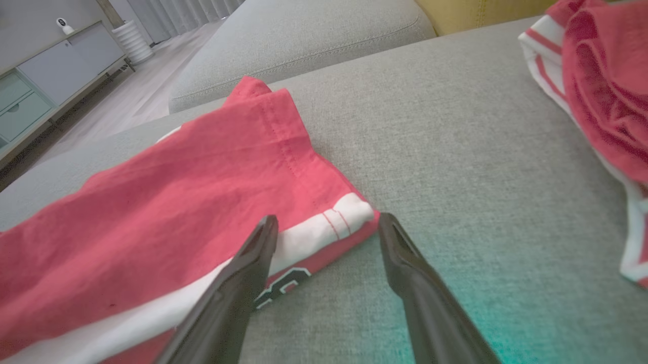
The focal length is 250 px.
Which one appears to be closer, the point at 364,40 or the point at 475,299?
the point at 475,299

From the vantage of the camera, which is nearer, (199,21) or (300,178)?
(300,178)

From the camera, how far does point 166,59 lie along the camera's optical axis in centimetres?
239.4

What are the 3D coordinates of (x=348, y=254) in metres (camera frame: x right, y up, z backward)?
(0.011, -0.024, -0.113)

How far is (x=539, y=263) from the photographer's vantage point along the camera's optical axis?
9.1 cm

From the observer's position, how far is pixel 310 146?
143mm

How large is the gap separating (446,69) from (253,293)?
21.1 cm

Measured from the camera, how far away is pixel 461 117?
149mm

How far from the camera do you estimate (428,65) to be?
206 millimetres

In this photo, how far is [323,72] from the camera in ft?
0.89

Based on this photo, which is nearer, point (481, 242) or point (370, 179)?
point (481, 242)

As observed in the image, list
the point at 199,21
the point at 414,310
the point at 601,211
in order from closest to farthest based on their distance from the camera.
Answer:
the point at 414,310
the point at 601,211
the point at 199,21

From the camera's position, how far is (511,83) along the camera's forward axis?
6.22 inches

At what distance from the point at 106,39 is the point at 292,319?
10.915 feet

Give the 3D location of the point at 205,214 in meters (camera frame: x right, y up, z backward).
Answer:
(-0.055, -0.006, -0.116)

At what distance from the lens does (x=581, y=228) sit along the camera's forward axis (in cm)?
9.3

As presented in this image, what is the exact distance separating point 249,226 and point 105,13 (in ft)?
12.41

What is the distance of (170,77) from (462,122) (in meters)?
2.35

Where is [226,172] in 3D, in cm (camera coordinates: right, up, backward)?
(-5.3, 1.6, -13.4)

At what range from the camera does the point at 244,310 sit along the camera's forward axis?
0.246ft

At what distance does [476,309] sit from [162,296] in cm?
12.3

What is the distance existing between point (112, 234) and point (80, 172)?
0.24 m

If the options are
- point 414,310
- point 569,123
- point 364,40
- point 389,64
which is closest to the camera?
point 414,310
